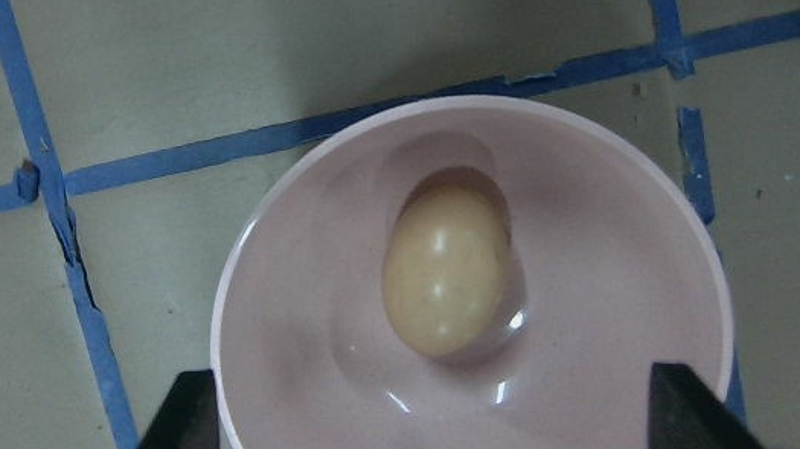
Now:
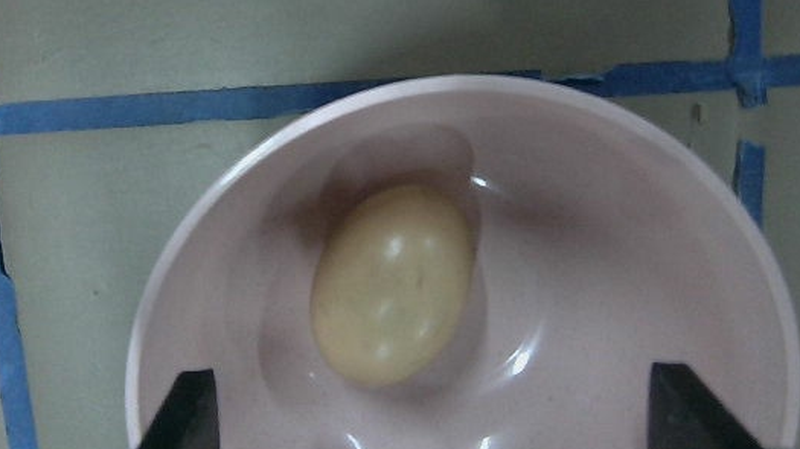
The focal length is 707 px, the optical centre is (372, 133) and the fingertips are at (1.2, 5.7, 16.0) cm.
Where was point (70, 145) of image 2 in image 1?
[134, 194]
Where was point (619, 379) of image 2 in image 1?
[605, 323]
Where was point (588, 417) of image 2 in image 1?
[585, 355]
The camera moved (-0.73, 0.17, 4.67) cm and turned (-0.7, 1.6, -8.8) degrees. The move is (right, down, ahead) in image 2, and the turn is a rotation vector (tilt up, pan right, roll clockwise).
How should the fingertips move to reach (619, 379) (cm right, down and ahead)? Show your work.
In image 1: (605, 323)
Lens distortion: small
Without the rotation = (605, 323) rotated by (0.7, -1.6, 8.8) degrees = (552, 344)
Shift in x = 552 - 619 = -67 px
Pixels from centre = 552 - 372 = 180 px
Depth = (focal length * move right - pixels from centre * move ahead) / shift = (707 * (-0.73) - 180 * 4.67) / (-67) = (-516.11 - 840.6) / (-67) = -1356.71 / (-67) = 20.2 cm
Right of the camera = (x - centre x) * depth / focal length = (619 - 372) * 20.2 / 707 = 7.1 cm
Down from the camera = (y - centre y) * depth / focal length = (379 - 133) * 20.2 / 707 = 7.0 cm
Offset = (right, down, depth) - fingertips = (7.1, 7.0, 20.2) - (1.2, 5.7, 16.0) = (5.9, 1.3, 4.2) cm
Would the fingertips close on that exact spot? no
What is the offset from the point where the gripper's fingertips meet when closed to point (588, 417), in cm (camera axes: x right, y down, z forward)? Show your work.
In image 1: (585, 355)
Lens distortion: small
Without the rotation = (585, 355) rotated by (0.7, -1.6, 8.8) degrees = (528, 372)
Shift in x = 528 - 588 = -60 px
Pixels from centre = 528 - 372 = 156 px
Depth = (focal length * move right - pixels from centre * move ahead) / shift = (707 * (-0.73) - 156 * 4.67) / (-60) = (-516.11 - 728.52) / (-60) = -1244.63 / (-60) = 20.7 cm
Right of the camera = (x - centre x) * depth / focal length = (588 - 372) * 20.7 / 707 = 6.3 cm
Down from the camera = (y - centre y) * depth / focal length = (417 - 133) * 20.7 / 707 = 8.3 cm
Offset = (right, down, depth) - fingertips = (6.3, 8.3, 20.7) - (1.2, 5.7, 16.0) = (5.1, 2.6, 4.7) cm
Would the fingertips close on that exact spot? no
